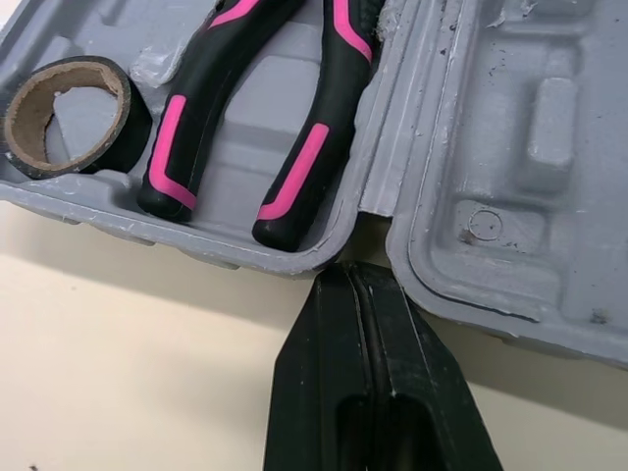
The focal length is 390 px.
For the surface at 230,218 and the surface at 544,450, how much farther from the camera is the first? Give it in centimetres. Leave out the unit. 2.3
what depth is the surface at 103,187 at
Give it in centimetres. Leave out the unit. 9.8
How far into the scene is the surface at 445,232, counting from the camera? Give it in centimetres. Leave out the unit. 8.9
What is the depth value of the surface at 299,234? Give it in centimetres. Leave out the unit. 9.3
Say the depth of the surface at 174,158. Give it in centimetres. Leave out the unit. 10.1
